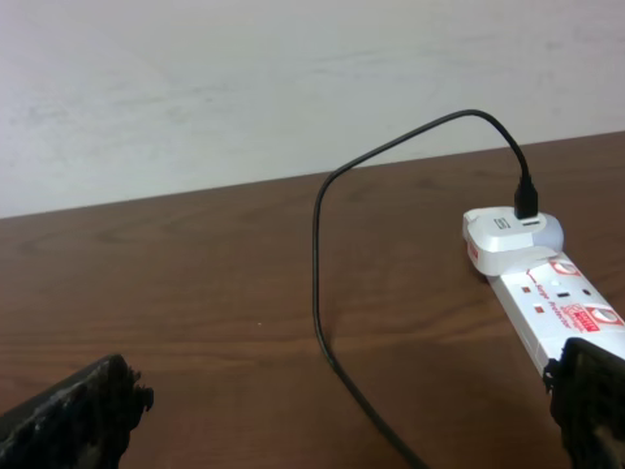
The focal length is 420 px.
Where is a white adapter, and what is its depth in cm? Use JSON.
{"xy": [559, 310], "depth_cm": 28.7}
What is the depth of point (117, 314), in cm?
40.2
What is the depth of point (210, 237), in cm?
50.1
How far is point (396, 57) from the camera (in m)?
0.543
